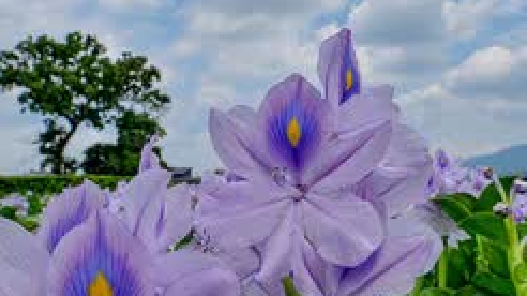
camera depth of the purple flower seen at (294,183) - 20.8 cm
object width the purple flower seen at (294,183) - 5.5 cm
